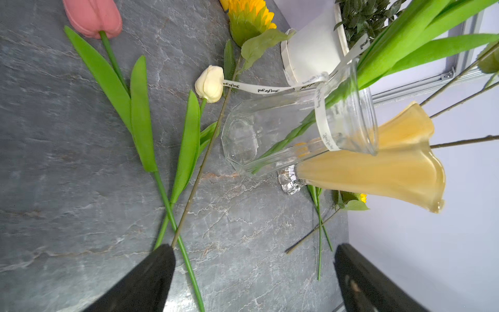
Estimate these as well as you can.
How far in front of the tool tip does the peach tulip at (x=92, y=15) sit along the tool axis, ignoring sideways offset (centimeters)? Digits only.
11.1
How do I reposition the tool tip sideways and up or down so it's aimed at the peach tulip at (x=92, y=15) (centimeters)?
left 12.8, up 11.7
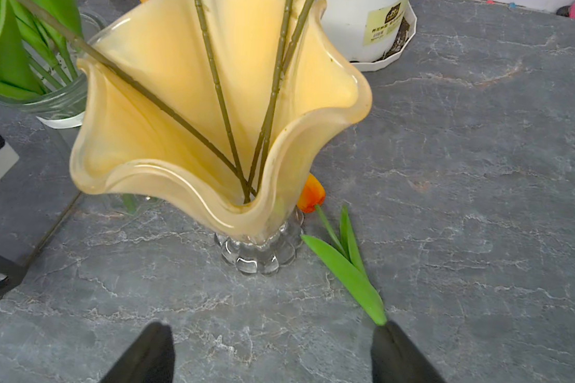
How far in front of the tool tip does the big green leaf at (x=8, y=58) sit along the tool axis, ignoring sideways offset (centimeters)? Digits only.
15.7
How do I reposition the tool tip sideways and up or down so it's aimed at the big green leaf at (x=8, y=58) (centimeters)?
left 16.7, up 3.5
